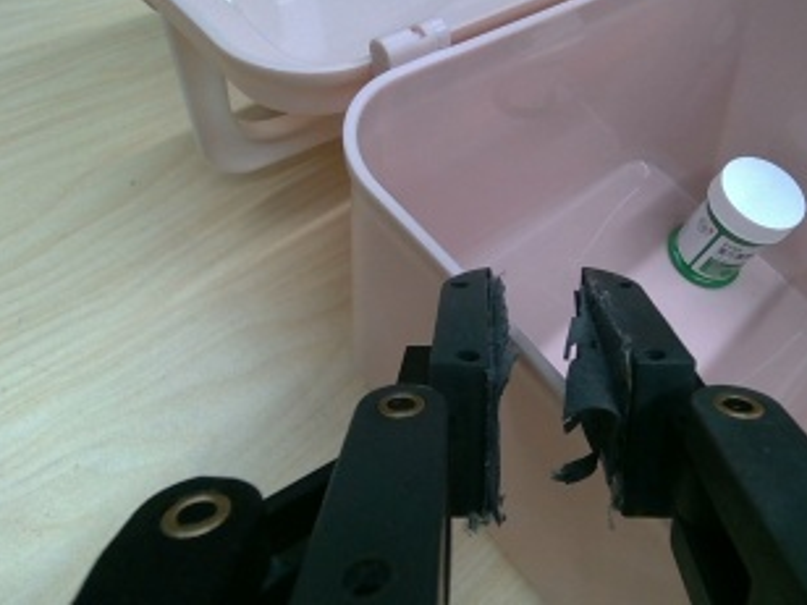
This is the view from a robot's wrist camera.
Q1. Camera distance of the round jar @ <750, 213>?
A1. 0.243 meters

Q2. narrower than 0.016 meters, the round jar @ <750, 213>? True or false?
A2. False

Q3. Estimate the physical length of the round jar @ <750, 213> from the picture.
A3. 0.065 meters

